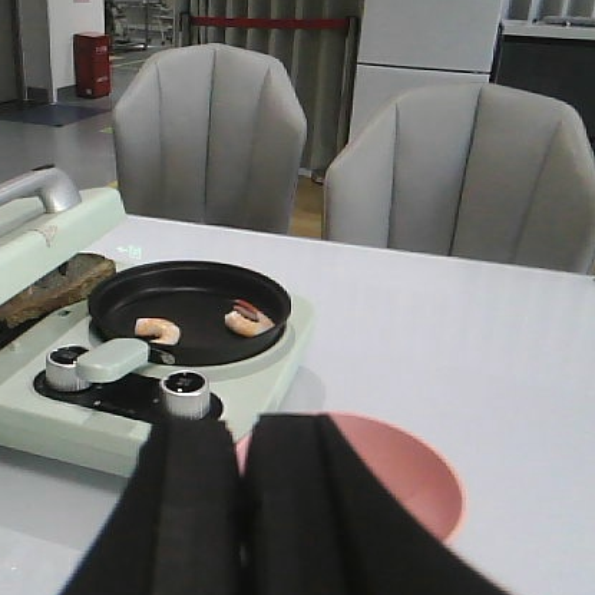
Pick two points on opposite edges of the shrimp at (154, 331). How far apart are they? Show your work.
Physical span ≈ 3.5 cm
Edge pixels: (135, 331), (179, 331)
Span in pixels = 179 - 135 = 44 px
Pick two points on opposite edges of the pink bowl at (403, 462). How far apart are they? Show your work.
Physical span ≈ 8.9 cm
Edge pixels: (356, 414), (460, 518)
Span in pixels = √((460 - 356)² + (518 - 414)²) = 147 px
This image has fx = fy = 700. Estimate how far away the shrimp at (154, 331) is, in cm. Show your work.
Depth = focal length × physical span / span in pixels = 700 × 3.5 / 44 = 55.7 cm
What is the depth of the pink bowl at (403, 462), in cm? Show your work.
Depth = focal length × physical span / span in pixels = 700 × 8.9 / 147 = 42.4 cm
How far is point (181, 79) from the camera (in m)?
1.825
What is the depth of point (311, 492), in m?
0.091
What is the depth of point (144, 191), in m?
1.832
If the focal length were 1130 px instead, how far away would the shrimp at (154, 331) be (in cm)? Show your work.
Depth = focal length × physical span / span in pixels = 1130 × 3.5 / 44 = 89.9 cm
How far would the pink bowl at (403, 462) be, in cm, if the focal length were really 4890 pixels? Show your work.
Depth = focal length × physical span / span in pixels = 4890 × 8.9 / 147 = 296.1 cm
